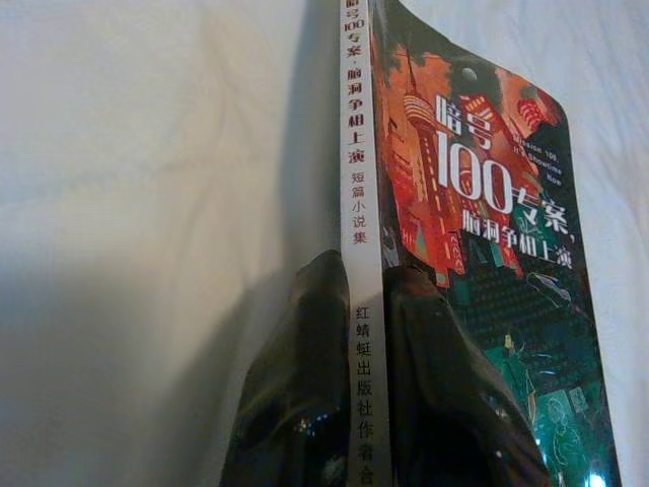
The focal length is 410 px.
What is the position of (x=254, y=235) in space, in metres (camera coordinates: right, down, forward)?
(-0.021, -0.003, 0.119)

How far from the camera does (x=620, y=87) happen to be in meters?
0.386

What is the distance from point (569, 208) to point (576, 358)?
0.072m

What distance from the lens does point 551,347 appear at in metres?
0.149

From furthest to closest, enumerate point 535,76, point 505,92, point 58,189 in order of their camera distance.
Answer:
point 535,76 > point 505,92 > point 58,189

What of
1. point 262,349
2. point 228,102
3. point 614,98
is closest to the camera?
point 262,349

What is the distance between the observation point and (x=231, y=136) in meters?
0.127

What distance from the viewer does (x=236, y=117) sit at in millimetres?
130

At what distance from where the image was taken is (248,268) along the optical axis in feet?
0.378

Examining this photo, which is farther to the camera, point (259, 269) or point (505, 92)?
point (505, 92)

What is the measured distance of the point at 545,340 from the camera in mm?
148

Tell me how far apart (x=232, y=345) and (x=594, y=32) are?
46.9 centimetres

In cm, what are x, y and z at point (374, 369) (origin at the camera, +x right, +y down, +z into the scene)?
(0.9, 2.3, 7.8)

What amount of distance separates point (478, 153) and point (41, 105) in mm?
143

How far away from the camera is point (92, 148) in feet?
0.336

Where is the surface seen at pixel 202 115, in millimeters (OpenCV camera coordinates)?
(-37, -39, 123)

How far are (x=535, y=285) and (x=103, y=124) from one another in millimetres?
153

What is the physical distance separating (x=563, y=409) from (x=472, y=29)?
0.701 feet

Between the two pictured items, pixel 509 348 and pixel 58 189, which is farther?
pixel 509 348

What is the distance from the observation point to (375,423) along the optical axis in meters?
0.074

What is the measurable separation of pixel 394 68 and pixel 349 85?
0.157ft

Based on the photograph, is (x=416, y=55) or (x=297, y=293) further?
(x=416, y=55)

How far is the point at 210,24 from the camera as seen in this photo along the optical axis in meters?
0.136
